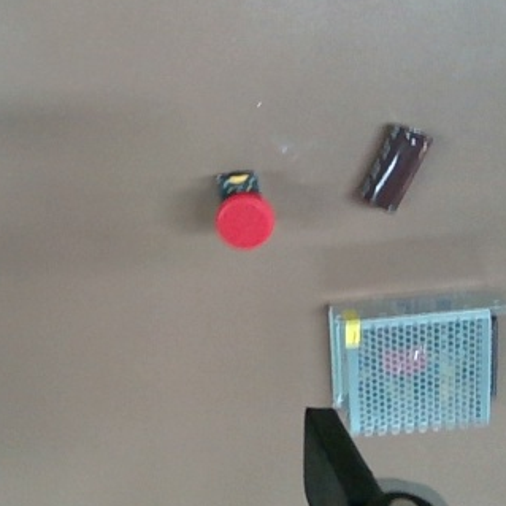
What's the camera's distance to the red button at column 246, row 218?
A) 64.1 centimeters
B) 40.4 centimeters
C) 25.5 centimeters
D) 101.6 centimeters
B
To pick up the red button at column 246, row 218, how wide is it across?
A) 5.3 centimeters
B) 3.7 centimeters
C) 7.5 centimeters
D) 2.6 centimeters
B
